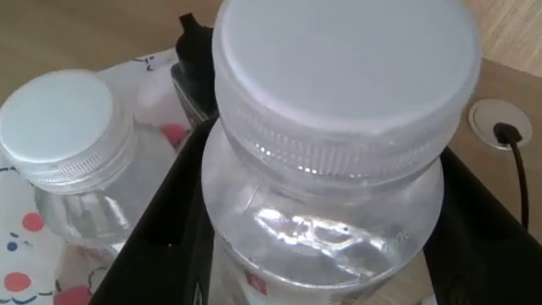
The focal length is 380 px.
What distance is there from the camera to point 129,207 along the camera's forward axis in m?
0.160

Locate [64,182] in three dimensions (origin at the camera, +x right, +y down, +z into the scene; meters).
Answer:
(-0.077, 0.011, 0.139)

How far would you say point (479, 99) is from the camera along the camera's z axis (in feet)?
1.086

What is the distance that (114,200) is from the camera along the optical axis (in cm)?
15.6

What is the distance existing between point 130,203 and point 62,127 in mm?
41

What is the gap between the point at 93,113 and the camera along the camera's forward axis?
142 mm

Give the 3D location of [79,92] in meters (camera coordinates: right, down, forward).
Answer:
(-0.075, -0.023, 0.146)

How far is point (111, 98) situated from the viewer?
0.477 ft

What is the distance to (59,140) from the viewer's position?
5.34 inches

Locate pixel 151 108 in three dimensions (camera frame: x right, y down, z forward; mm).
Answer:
(-92, -34, 288)

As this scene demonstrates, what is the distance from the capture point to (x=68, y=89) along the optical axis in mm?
147

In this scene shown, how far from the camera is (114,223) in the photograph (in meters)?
0.158

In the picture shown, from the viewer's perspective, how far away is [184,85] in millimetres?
240
